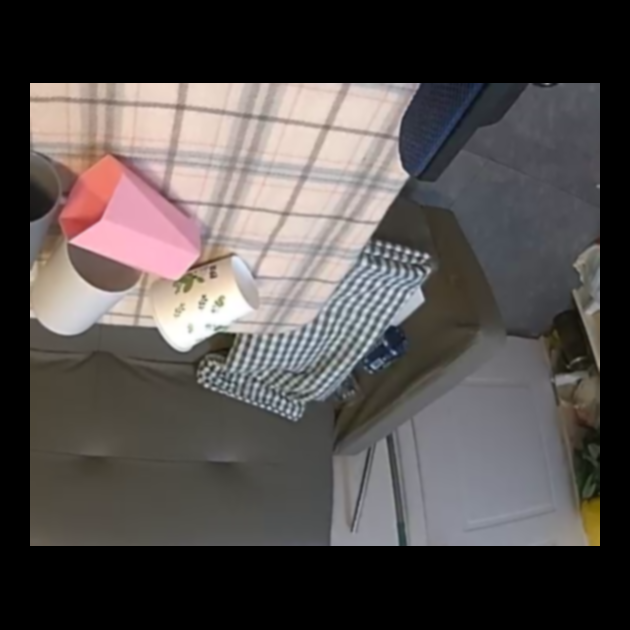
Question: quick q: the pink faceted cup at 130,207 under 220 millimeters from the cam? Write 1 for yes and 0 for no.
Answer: 0

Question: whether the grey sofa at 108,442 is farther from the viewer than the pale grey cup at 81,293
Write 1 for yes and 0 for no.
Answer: 1

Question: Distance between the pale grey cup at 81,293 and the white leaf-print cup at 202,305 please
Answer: ~107 millimeters

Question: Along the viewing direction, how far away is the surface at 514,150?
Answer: ~1043 millimeters

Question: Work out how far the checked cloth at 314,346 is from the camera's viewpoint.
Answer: ~943 millimeters

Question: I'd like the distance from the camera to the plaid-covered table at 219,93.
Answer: ~279 millimeters

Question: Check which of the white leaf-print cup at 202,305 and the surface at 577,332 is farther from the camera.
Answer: the surface at 577,332

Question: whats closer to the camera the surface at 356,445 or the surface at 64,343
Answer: the surface at 64,343

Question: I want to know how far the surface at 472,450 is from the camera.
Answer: ~1549 millimeters

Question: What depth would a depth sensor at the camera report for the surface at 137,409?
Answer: ~1005 millimeters

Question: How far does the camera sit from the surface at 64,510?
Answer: ~868 millimeters

